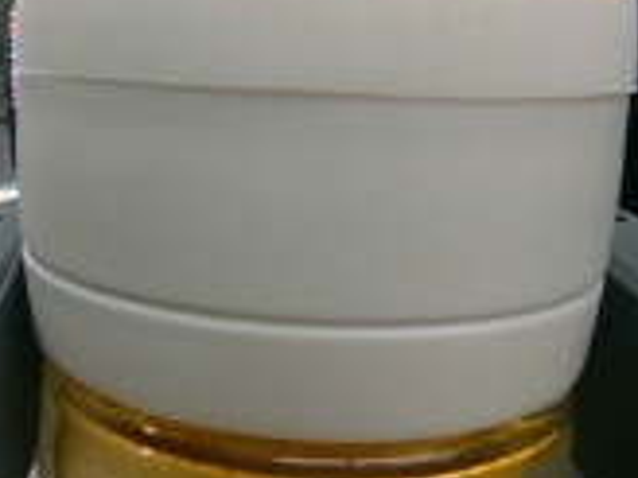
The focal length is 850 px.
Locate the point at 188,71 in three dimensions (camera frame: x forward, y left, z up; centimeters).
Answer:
(5.9, 0.9, 1.2)

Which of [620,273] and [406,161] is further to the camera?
[620,273]

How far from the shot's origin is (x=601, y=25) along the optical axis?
67 millimetres

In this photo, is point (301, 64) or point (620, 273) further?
point (620, 273)

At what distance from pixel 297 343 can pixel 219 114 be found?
0.018m

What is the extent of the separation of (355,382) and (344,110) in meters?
0.021

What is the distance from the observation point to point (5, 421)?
0.079m

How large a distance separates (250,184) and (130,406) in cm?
2.3

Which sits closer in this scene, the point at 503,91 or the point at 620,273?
the point at 503,91

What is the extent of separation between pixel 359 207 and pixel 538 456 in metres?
0.031

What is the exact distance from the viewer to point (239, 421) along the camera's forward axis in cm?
6.7

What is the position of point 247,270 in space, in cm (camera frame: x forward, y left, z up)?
(6.3, 0.5, -0.2)

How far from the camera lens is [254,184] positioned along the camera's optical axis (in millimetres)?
61

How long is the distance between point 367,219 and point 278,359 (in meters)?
0.013

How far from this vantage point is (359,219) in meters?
0.062

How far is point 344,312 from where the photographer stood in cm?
6.4

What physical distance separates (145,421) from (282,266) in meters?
0.019

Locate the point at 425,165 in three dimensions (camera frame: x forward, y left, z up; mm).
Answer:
(62, -7, 5)

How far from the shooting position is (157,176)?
0.062 meters

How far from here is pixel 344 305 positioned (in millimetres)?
64

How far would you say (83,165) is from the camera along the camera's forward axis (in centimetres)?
6.5
